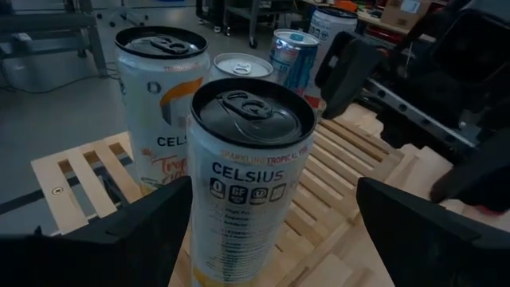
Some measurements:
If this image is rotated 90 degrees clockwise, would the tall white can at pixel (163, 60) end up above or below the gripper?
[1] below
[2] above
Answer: 2
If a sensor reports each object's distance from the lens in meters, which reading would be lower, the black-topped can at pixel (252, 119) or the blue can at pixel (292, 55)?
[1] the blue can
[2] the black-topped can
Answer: 2
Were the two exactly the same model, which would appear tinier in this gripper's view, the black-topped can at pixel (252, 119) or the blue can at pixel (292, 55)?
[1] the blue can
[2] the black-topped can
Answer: 1
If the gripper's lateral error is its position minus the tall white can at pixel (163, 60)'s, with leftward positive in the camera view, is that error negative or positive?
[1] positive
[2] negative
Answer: 2
